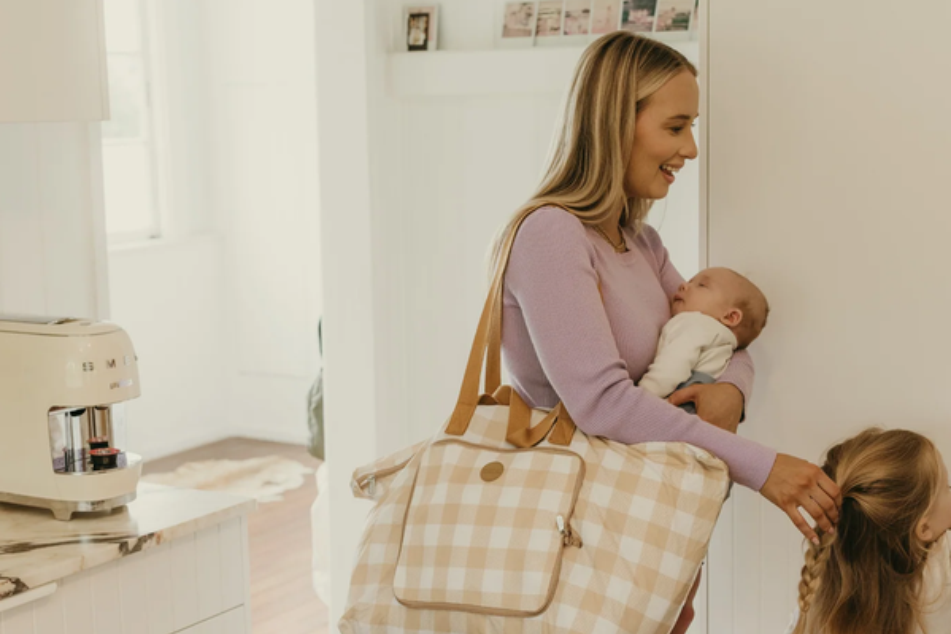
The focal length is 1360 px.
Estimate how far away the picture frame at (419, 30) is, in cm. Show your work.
Endpoints: (421, 6), (421, 51)
Real size ≈ 9.9 cm
Size in the image = 51 - 6 = 45 px
Depth = focal length × real size / size in the image = 1360 × 9.9 / 45 = 299.2 cm
